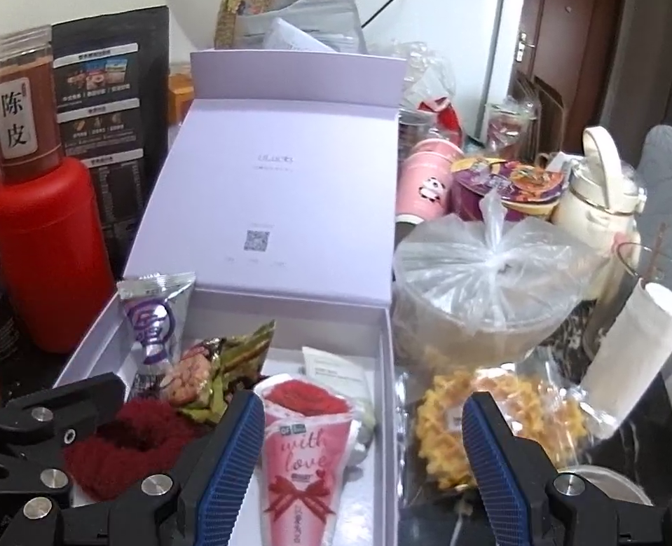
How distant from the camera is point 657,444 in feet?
0.903

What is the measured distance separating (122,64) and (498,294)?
14.76 inches

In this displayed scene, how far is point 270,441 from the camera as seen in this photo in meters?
0.246

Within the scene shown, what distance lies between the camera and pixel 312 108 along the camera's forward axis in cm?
41.8

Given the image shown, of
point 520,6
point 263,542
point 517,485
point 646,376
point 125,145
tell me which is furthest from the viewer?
point 520,6

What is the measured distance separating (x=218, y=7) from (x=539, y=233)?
73.4 centimetres

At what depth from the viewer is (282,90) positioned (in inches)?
16.46

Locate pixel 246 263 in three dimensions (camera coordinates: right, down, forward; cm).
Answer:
(-7.1, -0.8, 33.6)

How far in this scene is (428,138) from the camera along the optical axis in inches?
24.04

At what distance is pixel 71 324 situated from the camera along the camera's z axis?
0.319 m

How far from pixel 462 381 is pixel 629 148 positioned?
3.293 m

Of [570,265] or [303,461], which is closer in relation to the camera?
[303,461]

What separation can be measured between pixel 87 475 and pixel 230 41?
0.597 meters

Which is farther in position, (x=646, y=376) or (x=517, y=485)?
(x=646, y=376)

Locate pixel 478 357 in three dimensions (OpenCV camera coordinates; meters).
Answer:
(0.098, 0.058, 0.281)

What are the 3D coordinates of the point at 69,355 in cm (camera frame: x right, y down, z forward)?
(-24.0, 7.1, 32.8)

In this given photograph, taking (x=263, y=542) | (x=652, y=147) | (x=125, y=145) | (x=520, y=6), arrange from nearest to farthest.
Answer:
(x=263, y=542) < (x=125, y=145) < (x=652, y=147) < (x=520, y=6)

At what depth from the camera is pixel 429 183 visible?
0.488m

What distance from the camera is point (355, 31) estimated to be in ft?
1.665

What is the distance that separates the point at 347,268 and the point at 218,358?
0.405 feet

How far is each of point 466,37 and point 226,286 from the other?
80.3cm

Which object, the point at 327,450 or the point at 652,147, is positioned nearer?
the point at 327,450

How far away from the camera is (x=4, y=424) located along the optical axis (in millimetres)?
83
